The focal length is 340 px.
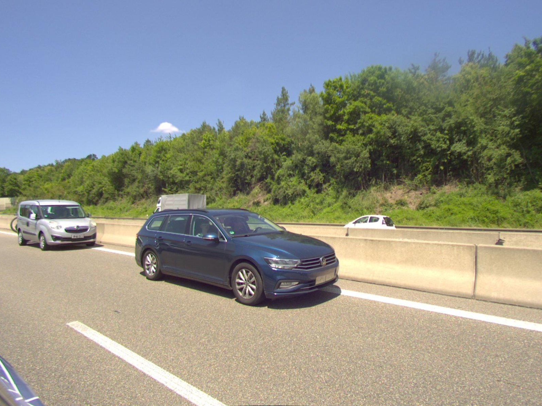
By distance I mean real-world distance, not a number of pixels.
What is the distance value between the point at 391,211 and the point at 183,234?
30485mm

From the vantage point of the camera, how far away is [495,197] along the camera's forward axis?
2827 cm

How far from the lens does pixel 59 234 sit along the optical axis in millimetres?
11908

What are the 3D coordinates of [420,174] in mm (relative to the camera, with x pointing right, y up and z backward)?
(15608, 2906, -35170)

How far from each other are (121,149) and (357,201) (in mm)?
61854

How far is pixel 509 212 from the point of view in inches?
1044

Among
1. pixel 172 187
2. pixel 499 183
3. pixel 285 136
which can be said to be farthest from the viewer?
pixel 172 187

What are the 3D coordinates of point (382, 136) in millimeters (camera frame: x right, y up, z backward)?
(12016, 6926, -36302)

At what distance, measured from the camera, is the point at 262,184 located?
52.9 m

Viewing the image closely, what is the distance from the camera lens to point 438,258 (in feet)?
18.7

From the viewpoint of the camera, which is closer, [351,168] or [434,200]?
[434,200]

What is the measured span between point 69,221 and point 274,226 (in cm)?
968

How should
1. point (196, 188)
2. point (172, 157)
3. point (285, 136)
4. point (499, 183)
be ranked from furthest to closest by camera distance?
point (172, 157) → point (196, 188) → point (285, 136) → point (499, 183)

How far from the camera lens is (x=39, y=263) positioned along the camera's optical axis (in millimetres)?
9271

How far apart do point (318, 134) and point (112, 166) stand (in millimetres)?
55169

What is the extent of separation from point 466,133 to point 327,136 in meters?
16.5

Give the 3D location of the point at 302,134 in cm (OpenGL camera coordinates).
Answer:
(428, 913, -4633)

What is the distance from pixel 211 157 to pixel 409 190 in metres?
35.6

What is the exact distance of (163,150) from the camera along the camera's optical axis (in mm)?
68379

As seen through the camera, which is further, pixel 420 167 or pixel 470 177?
pixel 420 167

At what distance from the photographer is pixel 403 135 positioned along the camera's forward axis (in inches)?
1411

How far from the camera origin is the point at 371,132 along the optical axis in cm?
3866

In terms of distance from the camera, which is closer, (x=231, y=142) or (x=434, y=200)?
(x=434, y=200)
